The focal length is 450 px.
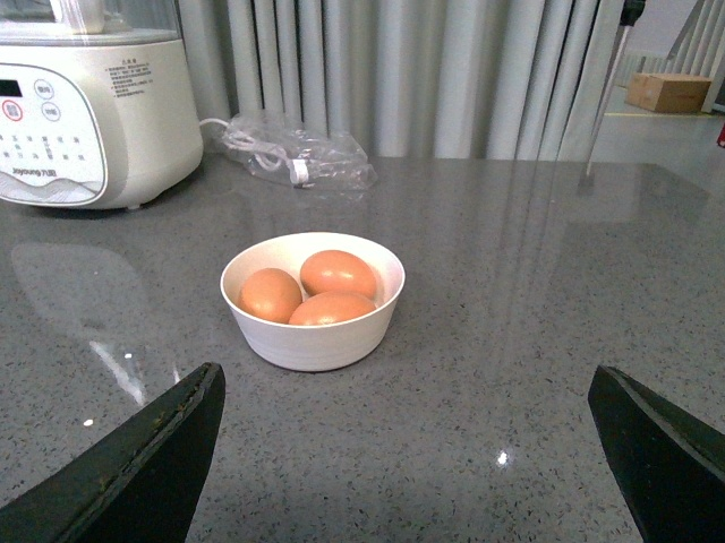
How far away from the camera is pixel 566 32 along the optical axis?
608 millimetres

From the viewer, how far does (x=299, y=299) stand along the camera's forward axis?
0.983 feet

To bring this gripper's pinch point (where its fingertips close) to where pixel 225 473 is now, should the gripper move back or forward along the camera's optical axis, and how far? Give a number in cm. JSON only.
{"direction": "forward", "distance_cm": 12.1}

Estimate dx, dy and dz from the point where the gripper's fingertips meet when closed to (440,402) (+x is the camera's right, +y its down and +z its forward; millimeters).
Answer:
(37, 51, 163)

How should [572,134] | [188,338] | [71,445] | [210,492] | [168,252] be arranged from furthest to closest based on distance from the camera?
[572,134]
[168,252]
[188,338]
[71,445]
[210,492]

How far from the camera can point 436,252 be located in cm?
42.7

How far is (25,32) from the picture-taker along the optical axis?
41.0 centimetres

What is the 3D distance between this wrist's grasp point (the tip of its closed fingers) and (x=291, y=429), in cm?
16.4

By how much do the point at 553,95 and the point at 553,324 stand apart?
1.526 ft

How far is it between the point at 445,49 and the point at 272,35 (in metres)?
0.245

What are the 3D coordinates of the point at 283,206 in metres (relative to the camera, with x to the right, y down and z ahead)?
(-0.093, -0.082, 0.526)

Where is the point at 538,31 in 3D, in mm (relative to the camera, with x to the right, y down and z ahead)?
(238, -335, 608)

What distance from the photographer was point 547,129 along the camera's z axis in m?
0.685

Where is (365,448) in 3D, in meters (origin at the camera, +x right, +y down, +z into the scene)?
(0.001, 0.090, 0.235)

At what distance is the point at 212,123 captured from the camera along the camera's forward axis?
2.192ft

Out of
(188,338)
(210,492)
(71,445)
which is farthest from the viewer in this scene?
(188,338)

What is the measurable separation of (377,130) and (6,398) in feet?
1.936

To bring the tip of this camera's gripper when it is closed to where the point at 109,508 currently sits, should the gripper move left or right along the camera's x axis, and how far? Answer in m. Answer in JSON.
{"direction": "left", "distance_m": 0.044}

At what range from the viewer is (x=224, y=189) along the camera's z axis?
56.9cm

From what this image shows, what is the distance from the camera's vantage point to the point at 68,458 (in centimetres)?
22.8

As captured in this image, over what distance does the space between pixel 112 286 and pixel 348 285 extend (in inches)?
8.01

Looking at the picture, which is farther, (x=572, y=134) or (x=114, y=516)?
(x=572, y=134)

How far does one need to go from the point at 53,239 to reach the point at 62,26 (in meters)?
0.200

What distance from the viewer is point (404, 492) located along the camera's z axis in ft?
0.702

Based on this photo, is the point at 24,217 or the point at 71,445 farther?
the point at 24,217

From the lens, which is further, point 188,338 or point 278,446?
point 188,338

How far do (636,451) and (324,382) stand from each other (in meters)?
0.208
